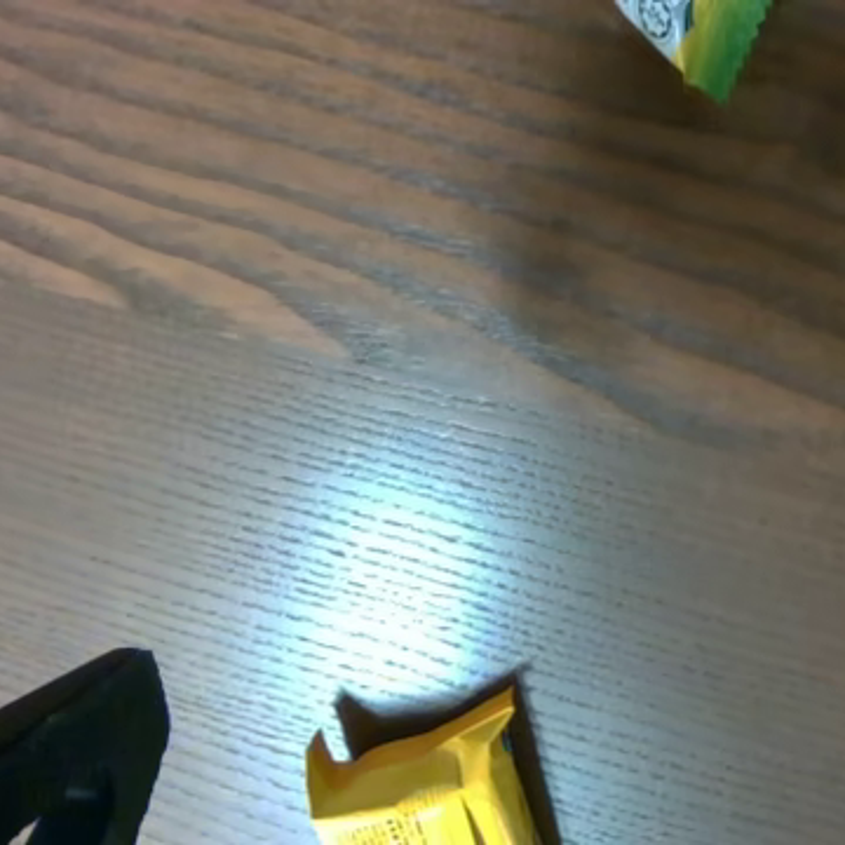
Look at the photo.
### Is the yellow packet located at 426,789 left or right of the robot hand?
left

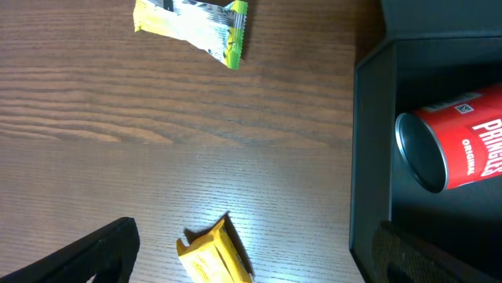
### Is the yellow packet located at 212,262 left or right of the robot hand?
left

